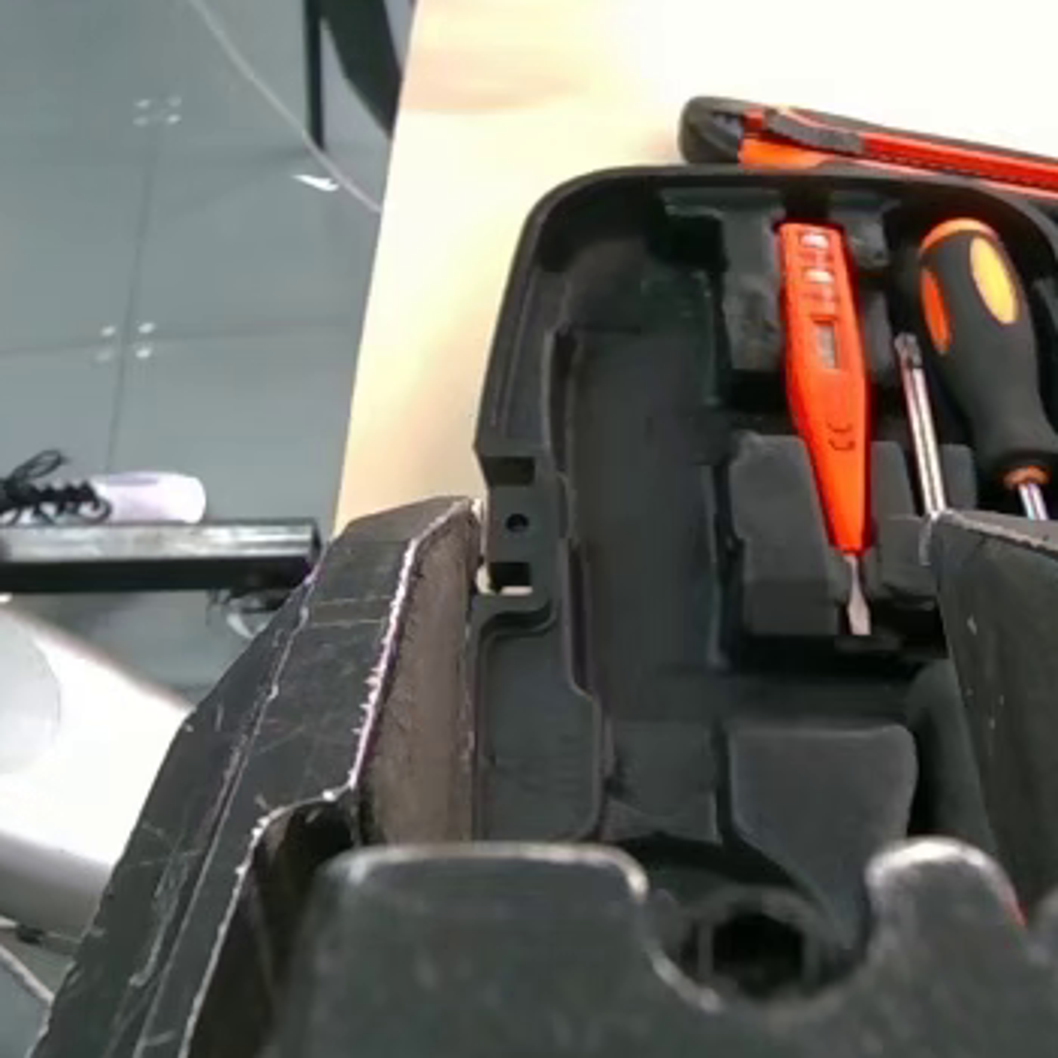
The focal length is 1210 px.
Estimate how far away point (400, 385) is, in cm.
30.6
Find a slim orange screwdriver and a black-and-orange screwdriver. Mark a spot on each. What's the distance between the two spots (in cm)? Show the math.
Slim orange screwdriver: at (817, 364), depth: about 27.9 cm
Black-and-orange screwdriver: at (977, 352), depth: about 28.3 cm
Offset in the image plane: about 3.9 cm
Depth offset = 28.3 - 27.9 = 0.4 cm
Distance = sqrt(offset in the image plane^2 + depth offset^2) = sqrt(3.9^2 + 0.4^2) = 3.9 cm
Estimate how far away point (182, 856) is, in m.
0.064
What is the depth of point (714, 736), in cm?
22.4
